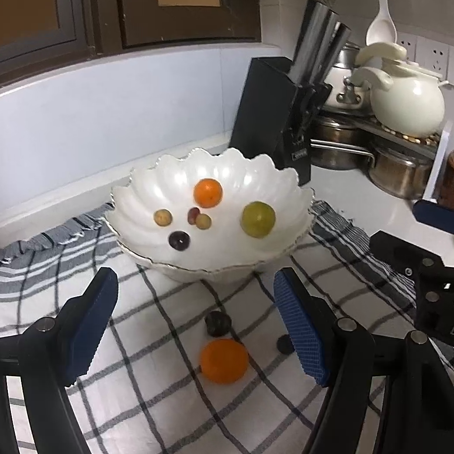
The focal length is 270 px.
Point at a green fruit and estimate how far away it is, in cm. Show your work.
Location: (258, 219)
Opposite edges: (249, 236), (265, 203)
Size in pixels = sqrt((265 - 249)^2 + (236 - 203)^2) = 37 px
Real size: about 5.0 cm
Distance = focal length * real size / size in pixels = 270 * 5.0 / 37 = 36.5 cm
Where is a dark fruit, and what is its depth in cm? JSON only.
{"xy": [217, 323], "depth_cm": 25.3}
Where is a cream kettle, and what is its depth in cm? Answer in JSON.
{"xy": [407, 101], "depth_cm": 32.2}
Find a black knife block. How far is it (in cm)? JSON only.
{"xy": [271, 114], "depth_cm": 41.2}
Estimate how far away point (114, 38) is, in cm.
41.7
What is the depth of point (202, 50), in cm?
45.5
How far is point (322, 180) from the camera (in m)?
0.505
